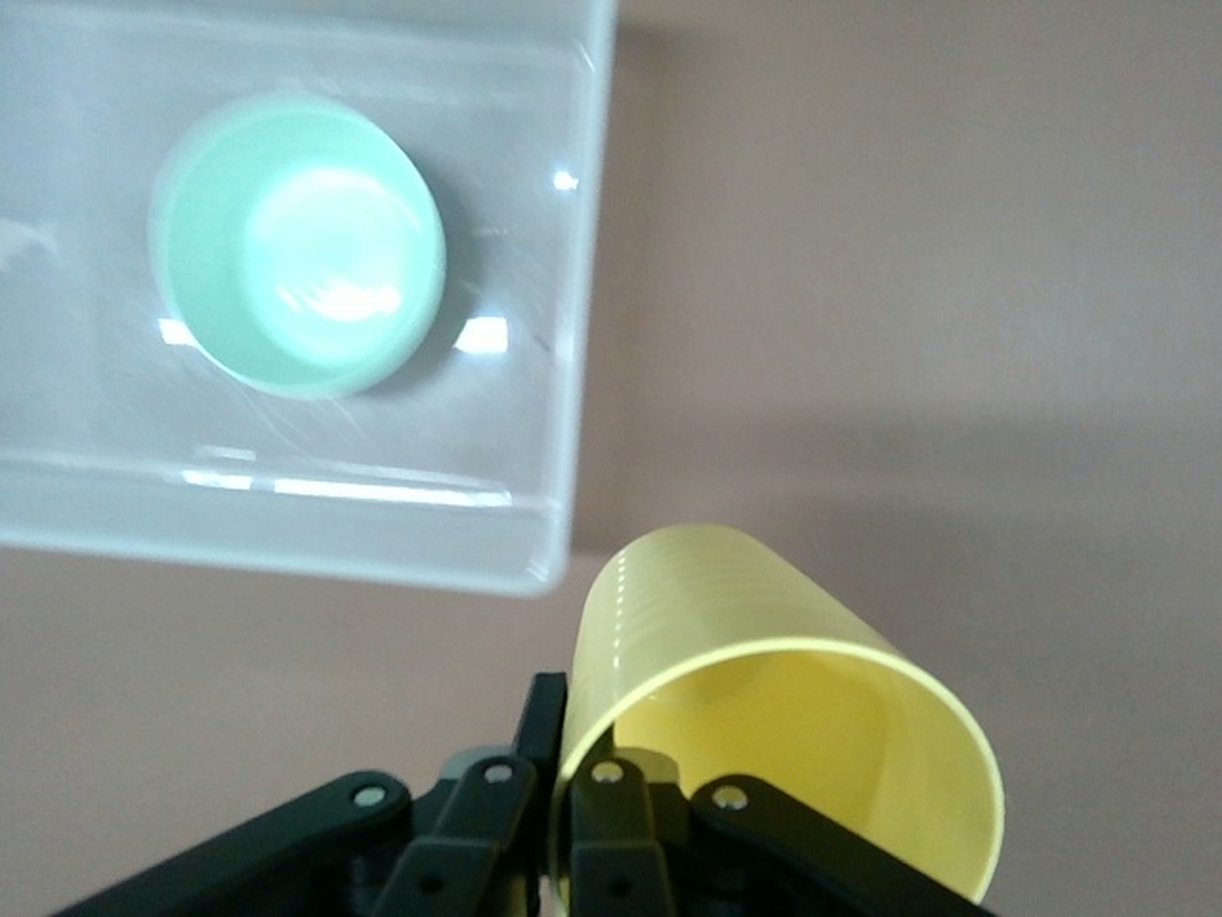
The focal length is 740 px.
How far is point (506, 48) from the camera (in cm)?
33.5
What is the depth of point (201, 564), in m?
0.367
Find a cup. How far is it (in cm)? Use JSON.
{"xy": [298, 239], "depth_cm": 34.7}
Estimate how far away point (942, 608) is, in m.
0.366
